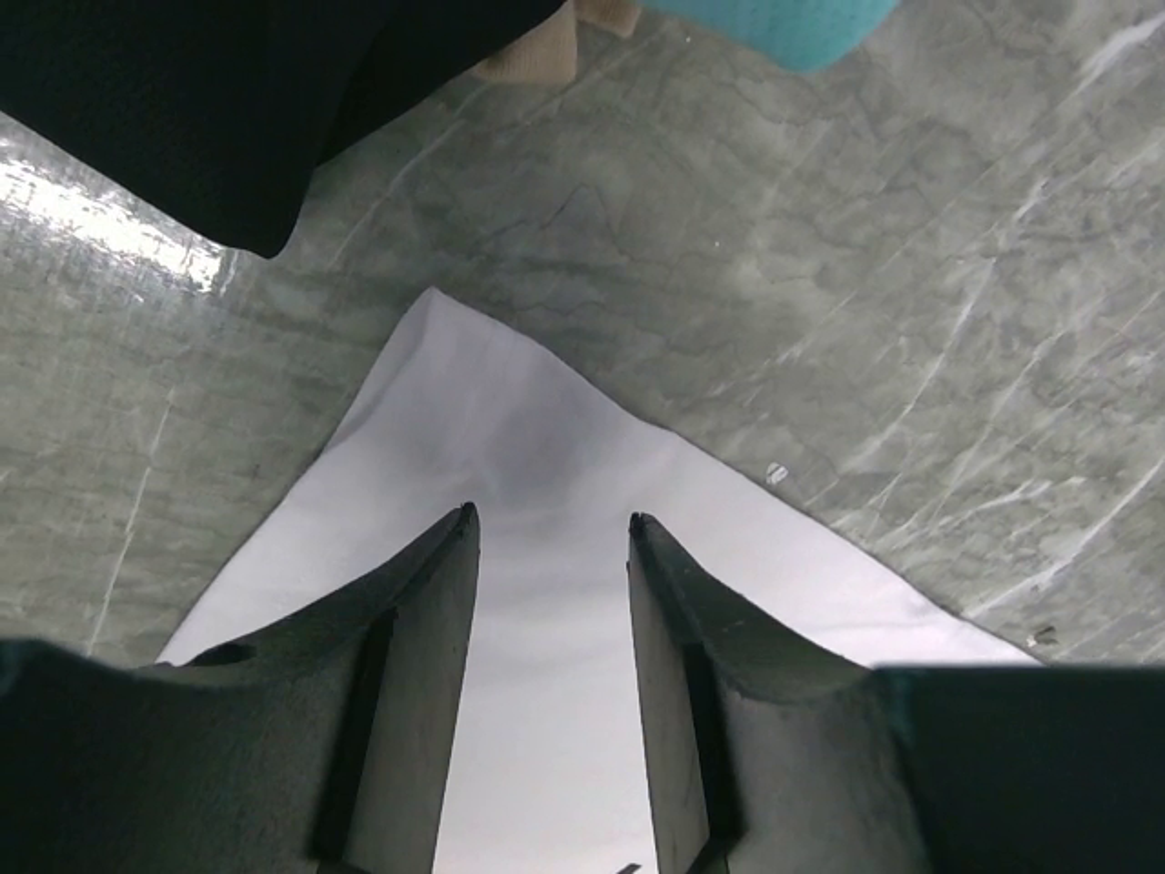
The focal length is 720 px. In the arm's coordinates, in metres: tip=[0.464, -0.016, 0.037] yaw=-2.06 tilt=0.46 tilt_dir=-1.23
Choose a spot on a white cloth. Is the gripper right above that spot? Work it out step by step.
White cloth: at (466, 414)
Spot straight below the gripper: (525, 470)
Gap right in the image ≈ -0.013 m
Gap up in the image ≈ 0.017 m
Image right, in the arm's axes = (cos(yaw), sin(yaw)) = (cos(-2.06), sin(-2.06)) = (-0.470, -0.883)
Image up, in the arm's axes = (-sin(yaw), cos(yaw)) = (0.883, -0.470)
Move = gap right × image right + gap up × image up = -0.013 × (-0.470, -0.883) + 0.017 × (0.883, -0.470) = (0.021, 0.003) m
Goal = tip + move = (0.464, -0.016) + (0.021, 0.003) = (0.485, -0.013) m
Length of the move = √(0.021² + 0.003²) = 0.021 m
Lined up (within 0.02 m)? 0.021 ≥ 0.02, so no
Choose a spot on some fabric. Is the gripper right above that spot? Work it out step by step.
Fabric: at (208, 104)
Spot straight below the gripper: (525, 470)
Gap right in the image ≈ -0.045 m
Gap up in the image ≈ 0.083 m
Image right, in the arm's axes = (cos(yaw), sin(yaw)) = (cos(-2.06), sin(-2.06)) = (-0.470, -0.883)
Image up, in the arm's axes = (-sin(yaw), cos(yaw)) = (0.883, -0.470)
Move = gap right × image right + gap up × image up = -0.045 × (-0.470, -0.883) + 0.083 × (0.883, -0.470) = (0.094, 0.001) m
Goal = tip + move = (0.464, -0.016) + (0.094, 0.001) = (0.558, -0.015) m
Length of the move = √(0.094² + 0.001²) = 0.094 m
Lined up (within 0.02 m)? 0.094 ≥ 0.02, so no
